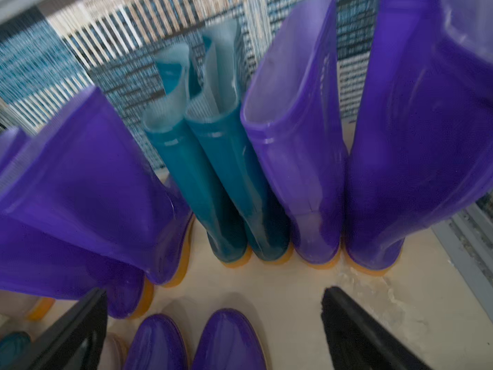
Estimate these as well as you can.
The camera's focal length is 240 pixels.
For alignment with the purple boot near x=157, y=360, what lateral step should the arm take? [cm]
left 7.4
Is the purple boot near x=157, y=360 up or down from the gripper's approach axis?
down
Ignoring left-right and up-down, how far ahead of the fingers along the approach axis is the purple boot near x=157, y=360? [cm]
10.2
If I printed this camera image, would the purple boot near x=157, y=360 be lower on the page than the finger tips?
yes
